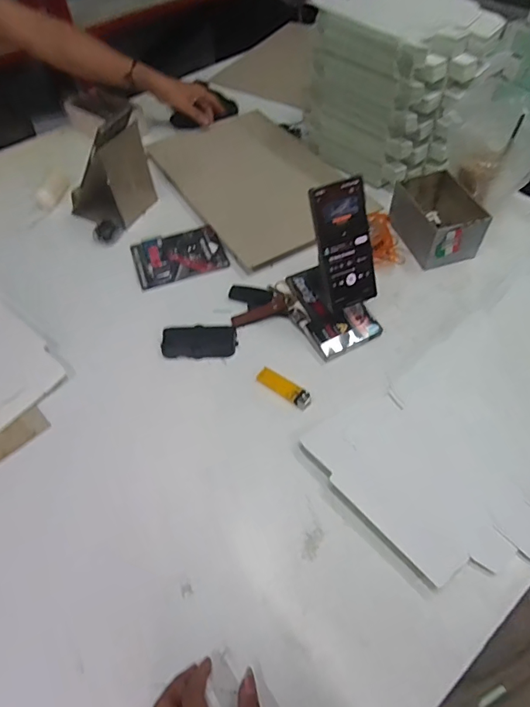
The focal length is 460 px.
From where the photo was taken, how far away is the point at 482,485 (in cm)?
53.5

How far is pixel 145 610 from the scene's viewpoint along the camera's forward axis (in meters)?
0.479

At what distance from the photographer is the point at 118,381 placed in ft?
2.150

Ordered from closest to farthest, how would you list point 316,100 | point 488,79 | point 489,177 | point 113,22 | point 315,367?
point 315,367 < point 489,177 < point 316,100 < point 488,79 < point 113,22

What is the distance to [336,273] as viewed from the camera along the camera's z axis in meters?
0.617

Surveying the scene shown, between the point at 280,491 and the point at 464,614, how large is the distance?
0.729 feet

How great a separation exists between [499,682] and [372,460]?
0.828 ft

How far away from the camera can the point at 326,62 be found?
815 millimetres

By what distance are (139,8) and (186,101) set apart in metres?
1.377

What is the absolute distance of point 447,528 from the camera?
1.667ft

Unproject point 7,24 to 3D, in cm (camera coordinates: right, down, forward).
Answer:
(-49.4, -63.2, 88.4)

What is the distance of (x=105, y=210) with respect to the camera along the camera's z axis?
0.852 metres

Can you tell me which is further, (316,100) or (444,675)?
(316,100)

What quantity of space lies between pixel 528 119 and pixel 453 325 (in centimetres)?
32.2

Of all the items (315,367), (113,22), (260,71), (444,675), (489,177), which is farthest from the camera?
(113,22)

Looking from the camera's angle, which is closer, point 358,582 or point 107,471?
point 358,582

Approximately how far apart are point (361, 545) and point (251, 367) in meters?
0.271

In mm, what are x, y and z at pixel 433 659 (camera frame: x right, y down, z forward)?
(162, 294, 442)

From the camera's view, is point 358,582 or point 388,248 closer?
point 358,582

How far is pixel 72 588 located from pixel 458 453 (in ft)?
1.510

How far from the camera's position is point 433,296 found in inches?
28.59

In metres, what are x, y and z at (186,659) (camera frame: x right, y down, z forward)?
(-0.078, 0.304, 0.456)

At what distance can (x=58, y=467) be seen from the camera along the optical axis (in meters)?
0.567
